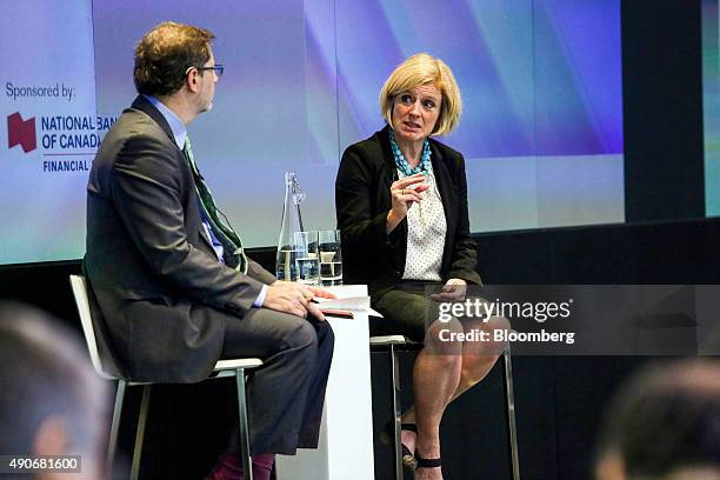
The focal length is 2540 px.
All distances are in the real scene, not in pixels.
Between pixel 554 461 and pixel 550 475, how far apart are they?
8 cm

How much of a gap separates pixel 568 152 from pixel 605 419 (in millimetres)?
2664

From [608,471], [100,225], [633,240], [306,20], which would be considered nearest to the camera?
[100,225]

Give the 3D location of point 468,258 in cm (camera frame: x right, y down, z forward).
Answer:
(36, 6, 842)

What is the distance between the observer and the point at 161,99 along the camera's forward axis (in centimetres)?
683

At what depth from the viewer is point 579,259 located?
424 inches

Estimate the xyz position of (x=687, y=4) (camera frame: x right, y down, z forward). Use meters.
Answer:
(1.48, -1.07, 11.47)

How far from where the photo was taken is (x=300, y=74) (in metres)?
9.32

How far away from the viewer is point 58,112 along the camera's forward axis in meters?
7.97

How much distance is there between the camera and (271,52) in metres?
9.15

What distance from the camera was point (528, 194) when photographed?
422 inches

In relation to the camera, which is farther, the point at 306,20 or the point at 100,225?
the point at 306,20

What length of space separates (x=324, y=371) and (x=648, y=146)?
4.76 m

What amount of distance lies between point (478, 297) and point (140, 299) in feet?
5.89

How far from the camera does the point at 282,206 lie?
30.3 feet

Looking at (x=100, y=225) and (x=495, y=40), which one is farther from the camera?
(x=495, y=40)

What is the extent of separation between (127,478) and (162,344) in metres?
2.02

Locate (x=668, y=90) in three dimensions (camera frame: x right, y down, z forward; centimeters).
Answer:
(140, -68, 1148)

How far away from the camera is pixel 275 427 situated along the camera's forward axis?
6.68 meters

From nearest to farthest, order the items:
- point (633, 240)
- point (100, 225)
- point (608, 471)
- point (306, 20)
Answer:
point (100, 225) → point (608, 471) → point (306, 20) → point (633, 240)

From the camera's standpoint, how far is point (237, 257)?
718 centimetres

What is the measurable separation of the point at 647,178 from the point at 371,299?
3561 mm
